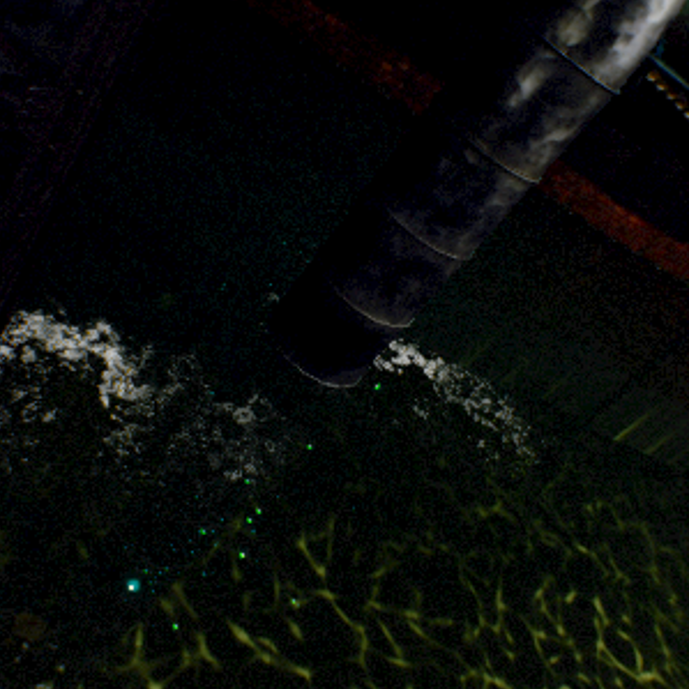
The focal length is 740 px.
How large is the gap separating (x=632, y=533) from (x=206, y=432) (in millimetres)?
10731

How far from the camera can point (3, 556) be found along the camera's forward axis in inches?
253

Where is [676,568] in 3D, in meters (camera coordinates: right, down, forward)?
(5.89, 3.95, 13.24)

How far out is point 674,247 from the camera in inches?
429

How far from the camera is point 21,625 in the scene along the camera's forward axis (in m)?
2.26

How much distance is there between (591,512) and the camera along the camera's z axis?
1259cm

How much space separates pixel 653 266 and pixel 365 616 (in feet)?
21.1

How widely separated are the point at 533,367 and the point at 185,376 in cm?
580

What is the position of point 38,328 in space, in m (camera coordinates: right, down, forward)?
(-3.46, -0.19, 8.31)

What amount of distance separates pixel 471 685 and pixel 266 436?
235 inches

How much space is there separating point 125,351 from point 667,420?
9584 mm

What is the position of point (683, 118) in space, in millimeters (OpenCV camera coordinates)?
(6568, -4401, 14151)

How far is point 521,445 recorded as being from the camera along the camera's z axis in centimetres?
1226

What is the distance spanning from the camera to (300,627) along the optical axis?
26.6 feet

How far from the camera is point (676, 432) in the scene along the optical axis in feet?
44.4

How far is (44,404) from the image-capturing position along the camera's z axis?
7727mm

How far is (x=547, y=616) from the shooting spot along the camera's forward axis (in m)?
10.7
